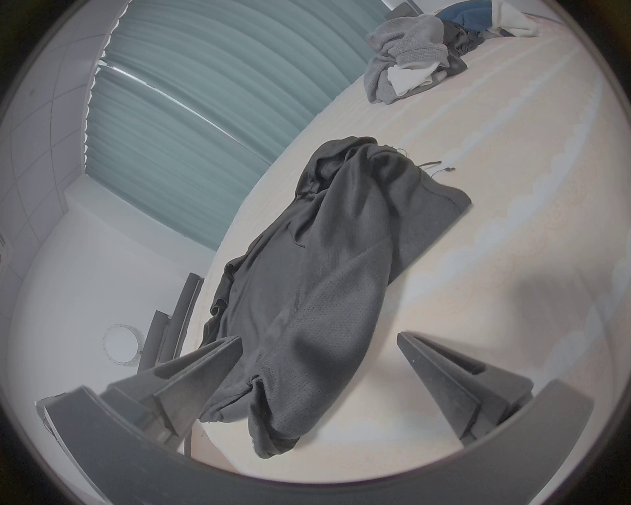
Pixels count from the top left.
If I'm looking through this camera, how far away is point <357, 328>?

About 0.095 m.

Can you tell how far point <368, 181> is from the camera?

About 0.118 m.

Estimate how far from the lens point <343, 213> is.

About 0.119 m.

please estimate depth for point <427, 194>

About 0.113 m.

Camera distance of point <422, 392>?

About 0.063 m.

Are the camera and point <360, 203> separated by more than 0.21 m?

No.

